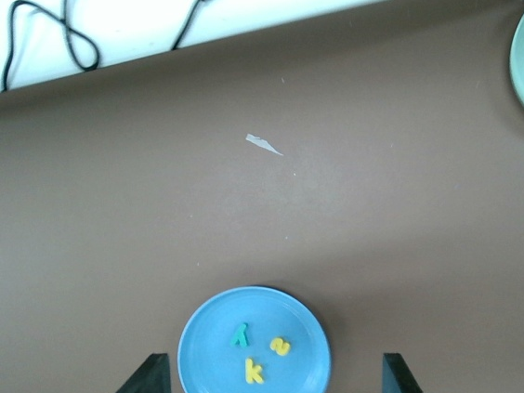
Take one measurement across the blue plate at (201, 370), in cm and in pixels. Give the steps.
True span ≈ 19.8 cm
Edges: (177, 362), (331, 362)
Span in pixels = 331 - 177 = 154 px
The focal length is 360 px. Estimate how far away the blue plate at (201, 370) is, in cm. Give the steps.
Distance = focal length · true span / span in pixels = 360 · 19.8 / 154 = 46.3 cm
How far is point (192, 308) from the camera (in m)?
0.489
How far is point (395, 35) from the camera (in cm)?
47.6
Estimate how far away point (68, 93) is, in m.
0.485
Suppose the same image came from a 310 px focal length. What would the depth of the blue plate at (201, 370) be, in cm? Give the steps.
Distance = focal length · true span / span in pixels = 310 · 19.8 / 154 = 39.9 cm
